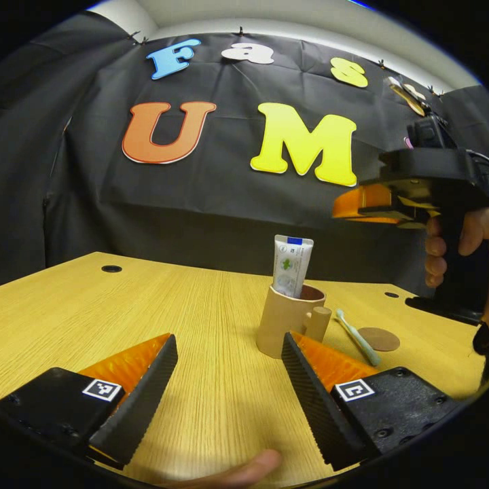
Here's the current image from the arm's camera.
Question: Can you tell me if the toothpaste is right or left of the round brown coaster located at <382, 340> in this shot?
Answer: Left

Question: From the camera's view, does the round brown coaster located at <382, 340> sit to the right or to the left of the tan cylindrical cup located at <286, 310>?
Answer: Right

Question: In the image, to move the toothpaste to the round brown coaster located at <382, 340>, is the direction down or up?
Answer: Down

